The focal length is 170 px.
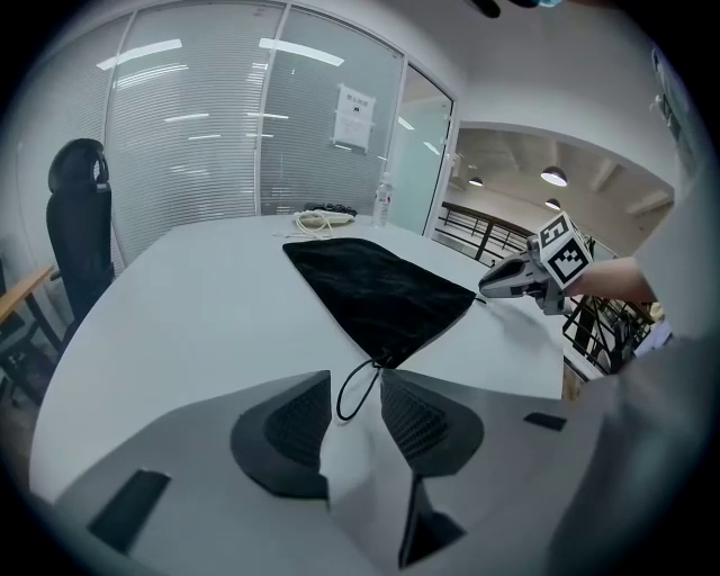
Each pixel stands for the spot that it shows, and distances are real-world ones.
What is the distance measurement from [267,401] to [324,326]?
0.126 meters

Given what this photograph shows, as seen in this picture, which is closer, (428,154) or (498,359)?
(498,359)

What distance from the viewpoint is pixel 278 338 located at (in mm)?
164

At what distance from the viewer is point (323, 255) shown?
344 mm

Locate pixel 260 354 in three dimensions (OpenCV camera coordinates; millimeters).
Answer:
(-92, 63, 143)

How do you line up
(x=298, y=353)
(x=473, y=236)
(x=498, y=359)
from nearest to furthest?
(x=298, y=353), (x=498, y=359), (x=473, y=236)

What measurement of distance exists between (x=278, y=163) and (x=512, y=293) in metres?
1.379

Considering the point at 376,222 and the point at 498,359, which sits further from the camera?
the point at 376,222

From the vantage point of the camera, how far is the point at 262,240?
41.2 centimetres

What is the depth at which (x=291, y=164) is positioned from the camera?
0.994 meters

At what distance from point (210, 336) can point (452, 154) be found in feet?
8.641

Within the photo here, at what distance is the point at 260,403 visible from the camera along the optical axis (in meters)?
0.061

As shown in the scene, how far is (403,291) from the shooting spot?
26.6cm

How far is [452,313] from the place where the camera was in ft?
0.771

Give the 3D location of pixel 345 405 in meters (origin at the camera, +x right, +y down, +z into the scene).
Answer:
(-0.009, 0.092, 0.119)

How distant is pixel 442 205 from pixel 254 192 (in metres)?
2.341

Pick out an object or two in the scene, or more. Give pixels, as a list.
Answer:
- black office chair [79,215]

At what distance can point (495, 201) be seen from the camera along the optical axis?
11.142ft
